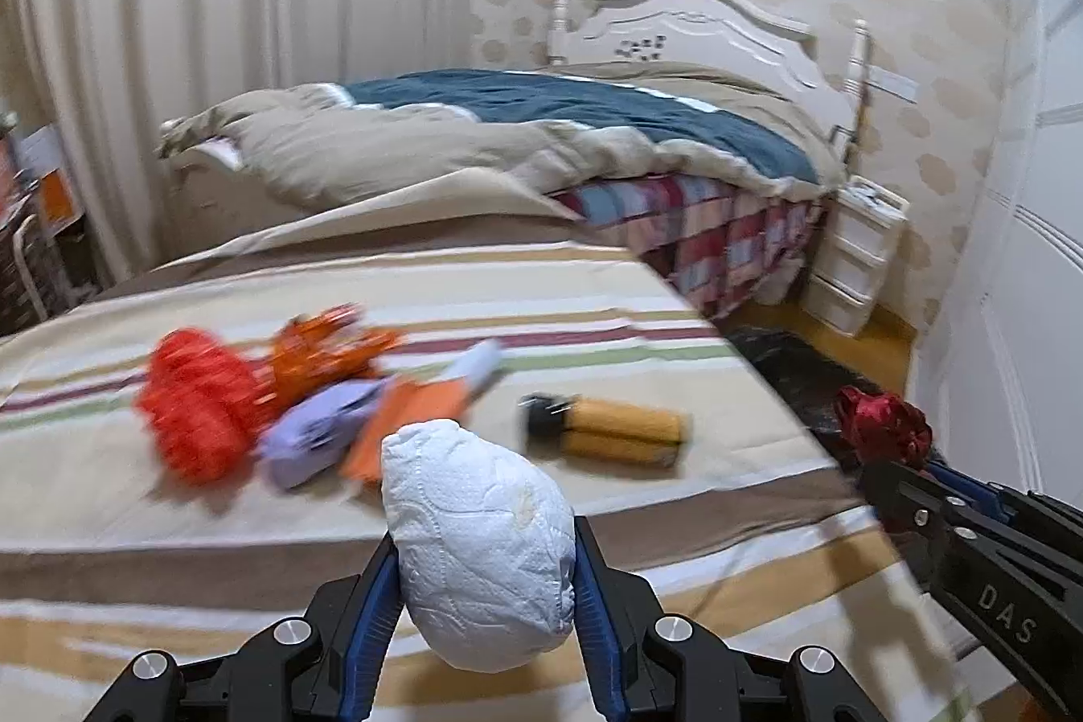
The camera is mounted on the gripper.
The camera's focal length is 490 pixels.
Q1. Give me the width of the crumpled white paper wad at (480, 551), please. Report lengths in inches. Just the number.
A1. 1.5

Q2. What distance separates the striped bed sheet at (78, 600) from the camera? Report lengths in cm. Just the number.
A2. 14.1

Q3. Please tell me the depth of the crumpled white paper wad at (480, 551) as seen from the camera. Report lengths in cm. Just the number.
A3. 9.4

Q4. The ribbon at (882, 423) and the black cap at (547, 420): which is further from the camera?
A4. black cap

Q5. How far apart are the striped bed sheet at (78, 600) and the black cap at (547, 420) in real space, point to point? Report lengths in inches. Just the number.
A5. 8.4

